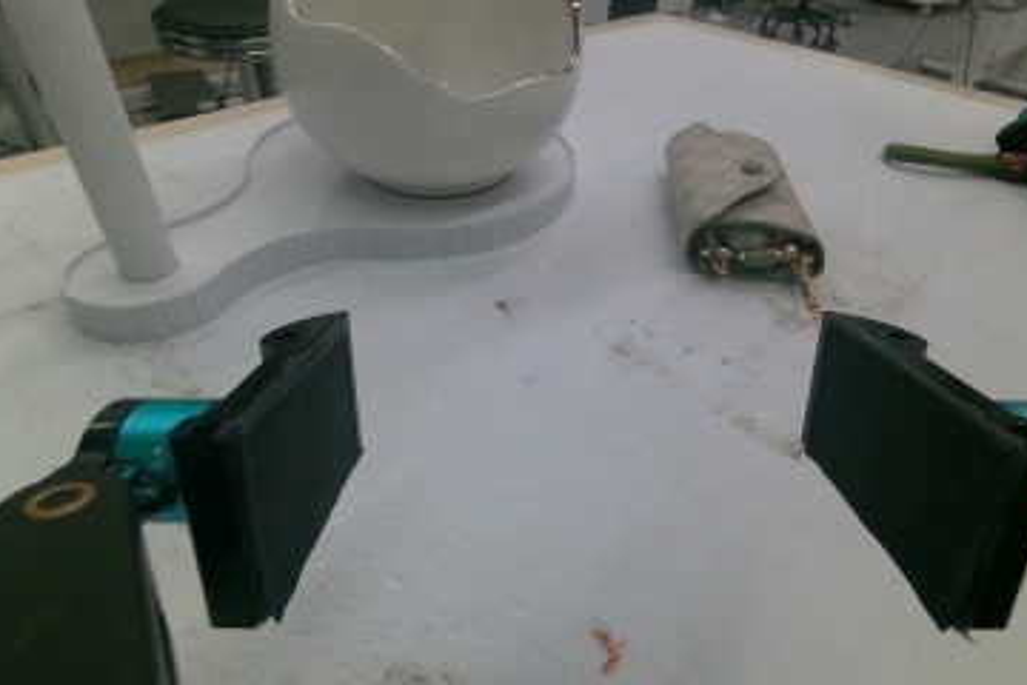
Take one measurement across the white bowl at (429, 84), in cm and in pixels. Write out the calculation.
Physical size ~ 11.8 cm
Edge pixels: (286, 98), (571, 98)
Size in the image = 571 - 286 = 285 px
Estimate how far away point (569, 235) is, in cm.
29.7
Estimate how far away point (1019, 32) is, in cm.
219.6
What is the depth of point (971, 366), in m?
0.238
